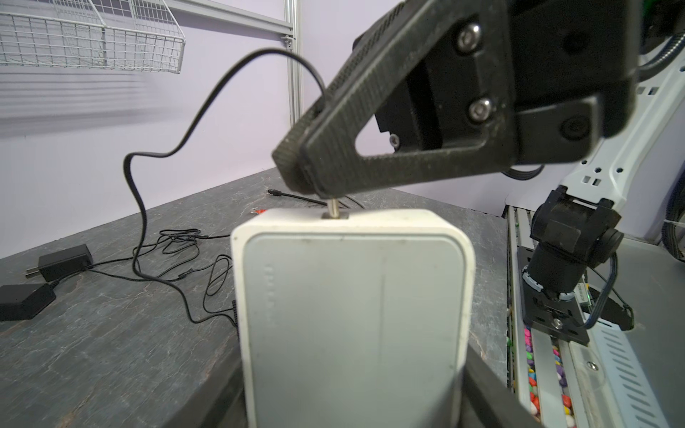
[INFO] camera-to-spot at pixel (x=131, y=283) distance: 35.3 cm
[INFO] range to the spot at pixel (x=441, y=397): 7.2 cm
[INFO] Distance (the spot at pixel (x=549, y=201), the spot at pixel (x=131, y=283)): 61.6 cm
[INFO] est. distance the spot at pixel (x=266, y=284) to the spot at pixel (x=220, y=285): 34.3 cm
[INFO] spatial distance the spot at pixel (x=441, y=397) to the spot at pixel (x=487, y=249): 47.5 cm
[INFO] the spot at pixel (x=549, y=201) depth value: 34.5 cm
